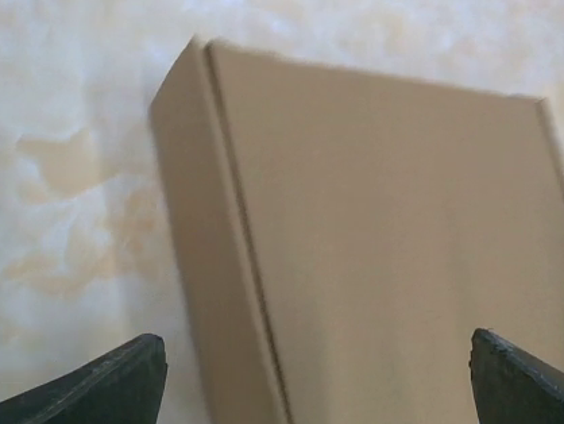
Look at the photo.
my fingertips and the box seen at column 363, row 218: how far apart? Report lengths in inches. No need to be exact. -> 4 inches
